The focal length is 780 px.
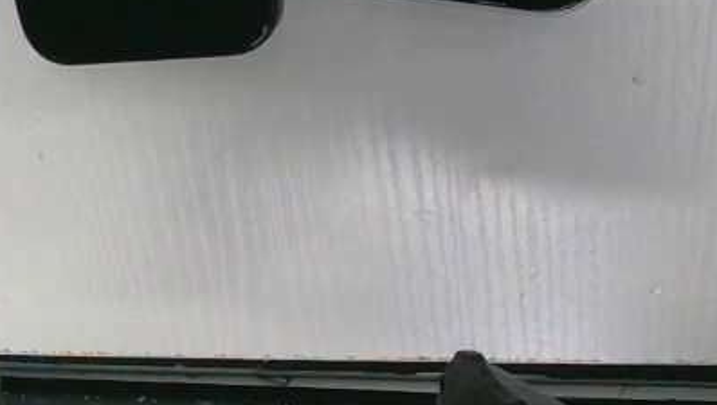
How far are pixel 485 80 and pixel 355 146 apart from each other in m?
0.036

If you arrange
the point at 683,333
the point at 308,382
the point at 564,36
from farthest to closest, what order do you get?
the point at 308,382, the point at 683,333, the point at 564,36

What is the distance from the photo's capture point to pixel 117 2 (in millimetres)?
196

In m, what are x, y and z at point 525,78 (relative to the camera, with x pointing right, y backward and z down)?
(0.038, -0.196, -0.029)

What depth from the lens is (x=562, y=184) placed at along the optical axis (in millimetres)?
205

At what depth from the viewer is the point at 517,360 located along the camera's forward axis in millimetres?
228

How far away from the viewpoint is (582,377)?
228mm

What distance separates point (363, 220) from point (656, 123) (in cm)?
7.4

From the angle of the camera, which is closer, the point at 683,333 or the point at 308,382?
the point at 683,333

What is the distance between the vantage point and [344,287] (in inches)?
8.93

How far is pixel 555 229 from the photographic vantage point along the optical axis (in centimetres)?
21.0

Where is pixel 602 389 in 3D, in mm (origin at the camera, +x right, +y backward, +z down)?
(67, -228, 53)

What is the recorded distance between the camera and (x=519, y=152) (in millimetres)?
204

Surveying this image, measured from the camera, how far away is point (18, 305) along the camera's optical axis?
0.250 metres

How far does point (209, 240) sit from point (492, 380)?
12.3 cm

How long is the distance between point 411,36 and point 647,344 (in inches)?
4.09

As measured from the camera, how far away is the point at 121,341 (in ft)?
0.816

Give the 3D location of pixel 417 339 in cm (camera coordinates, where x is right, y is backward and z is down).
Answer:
(1.6, -23.0, 4.0)

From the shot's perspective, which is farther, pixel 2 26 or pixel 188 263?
pixel 188 263

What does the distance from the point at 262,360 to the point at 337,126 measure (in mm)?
82

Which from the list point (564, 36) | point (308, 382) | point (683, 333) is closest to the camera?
point (564, 36)

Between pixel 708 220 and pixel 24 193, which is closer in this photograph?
pixel 708 220
